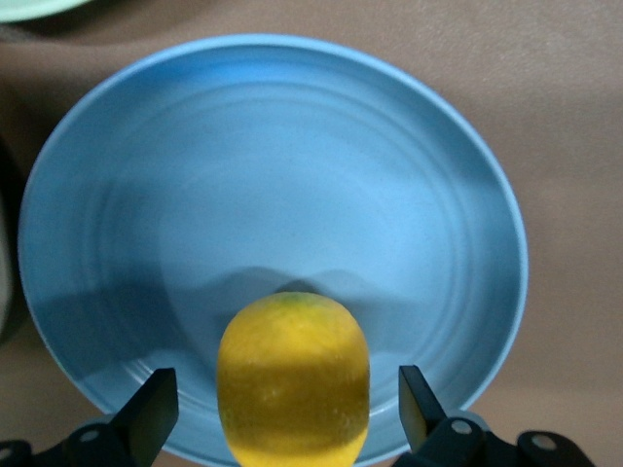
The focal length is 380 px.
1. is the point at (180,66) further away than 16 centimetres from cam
No.
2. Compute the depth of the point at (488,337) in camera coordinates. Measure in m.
0.157 metres.
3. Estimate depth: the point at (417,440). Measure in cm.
12.3 centimetres.
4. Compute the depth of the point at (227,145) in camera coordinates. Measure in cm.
14.1 centimetres.
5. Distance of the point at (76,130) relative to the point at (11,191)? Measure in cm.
6.4 centimetres.
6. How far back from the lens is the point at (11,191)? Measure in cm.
15.6 centimetres.
